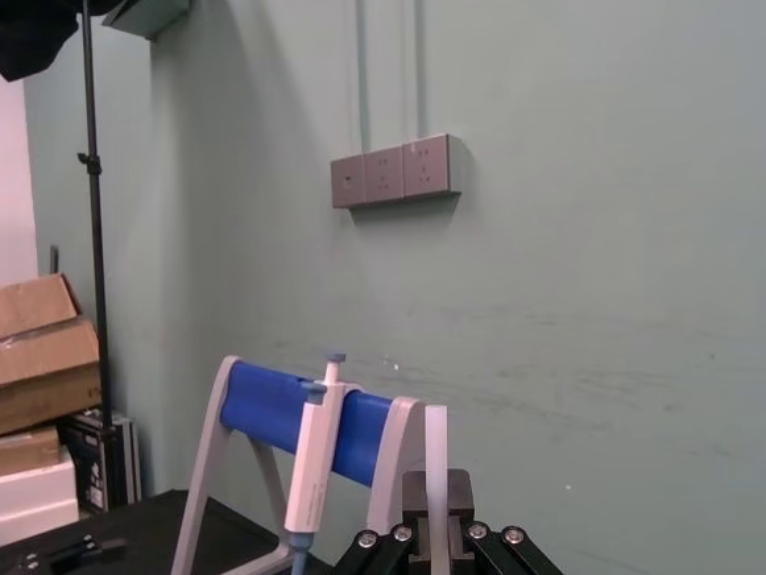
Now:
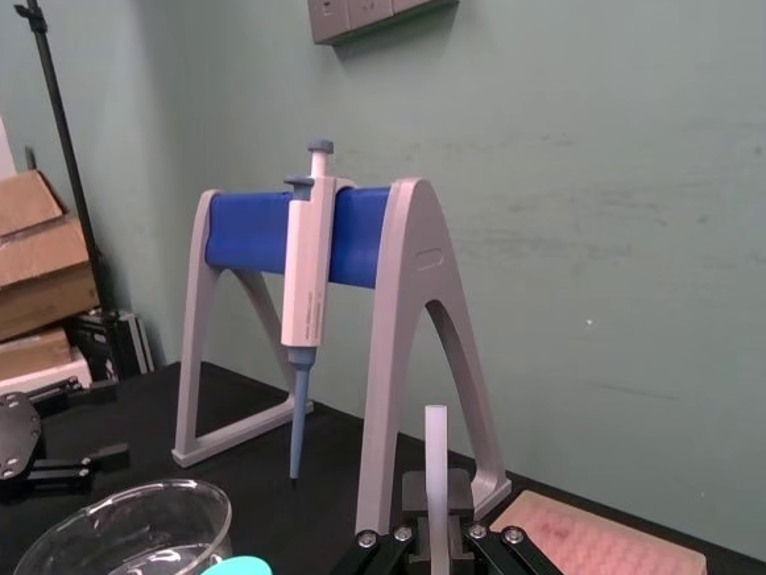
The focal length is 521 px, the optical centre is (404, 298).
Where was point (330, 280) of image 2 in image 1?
[332, 470]
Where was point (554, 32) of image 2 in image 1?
[540, 231]
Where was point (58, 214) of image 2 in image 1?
[73, 315]
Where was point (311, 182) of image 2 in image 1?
[325, 389]
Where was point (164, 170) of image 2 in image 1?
[180, 288]
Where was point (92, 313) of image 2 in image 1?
[88, 413]
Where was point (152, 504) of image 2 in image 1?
out of view
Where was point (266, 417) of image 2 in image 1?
[257, 567]
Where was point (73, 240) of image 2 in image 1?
[82, 341]
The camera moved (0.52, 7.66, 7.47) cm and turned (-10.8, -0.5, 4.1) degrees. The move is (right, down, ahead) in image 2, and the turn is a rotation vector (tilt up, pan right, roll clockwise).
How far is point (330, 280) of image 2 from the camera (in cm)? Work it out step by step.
Match in image 1: (332, 470)
Lens distortion: small
Without the rotation = (332, 470) rotated by (10.8, 0.5, -4.1) degrees = (348, 371)
Shift in y = 371 - 280 = 91 px
Pixels from centre = 371 - 298 = 73 px
Depth = (focal length * move down - pixels from centre * move ahead) / shift = (521 * 7.66 - 73 * 7.47) / 91 = (3990.86 - 545.31) / 91 = 3445.55 / 91 = 37.9 cm
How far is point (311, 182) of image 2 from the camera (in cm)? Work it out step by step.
Match in image 1: (325, 389)
Lens distortion: small
Without the rotation = (325, 389) rotated by (10.8, 0.5, -4.1) degrees = (334, 295)
Shift in y = 295 - 182 = 113 px
Pixels from centre = 295 - 298 = -3 px
Depth = (focal length * move down - pixels from centre * move ahead) / shift = (521 * 7.66 - (-3) * 7.47) / 113 = (3990.86 - (-22.41)) / 113 = 4013.27 / 113 = 35.5 cm
